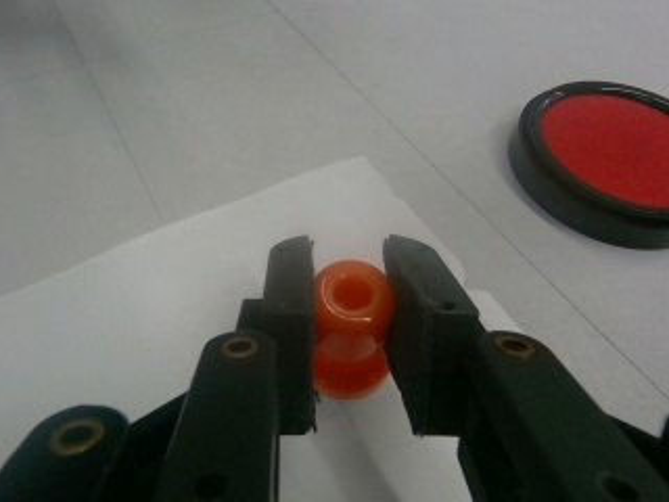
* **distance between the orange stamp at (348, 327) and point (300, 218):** 6.9 cm
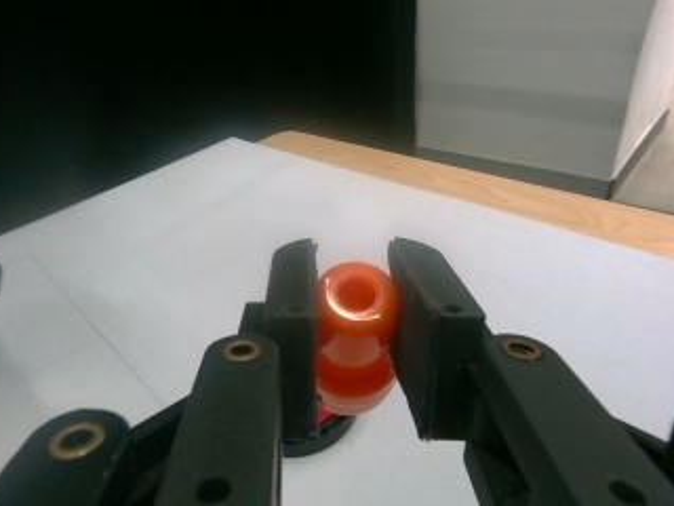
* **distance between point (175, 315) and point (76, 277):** 12.2 cm
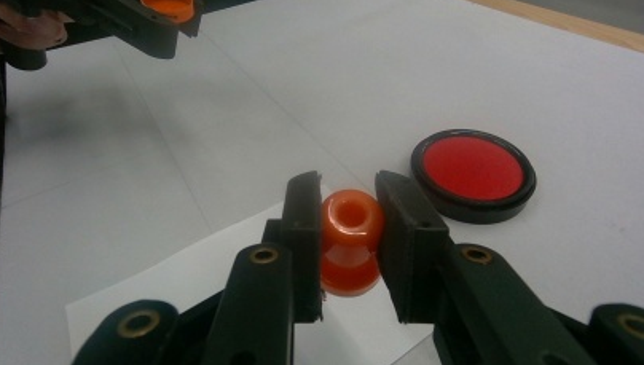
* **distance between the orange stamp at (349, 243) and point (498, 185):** 14.1 cm
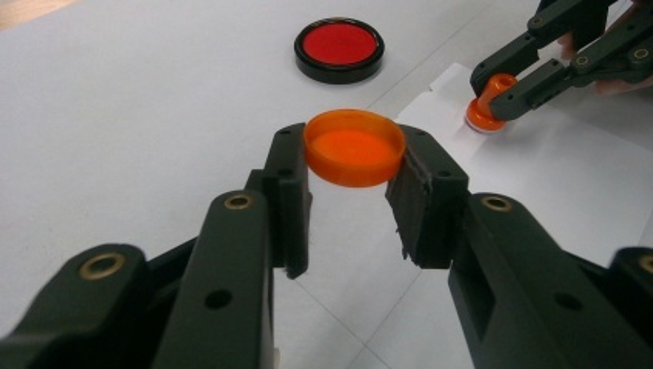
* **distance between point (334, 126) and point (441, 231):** 5.1 cm
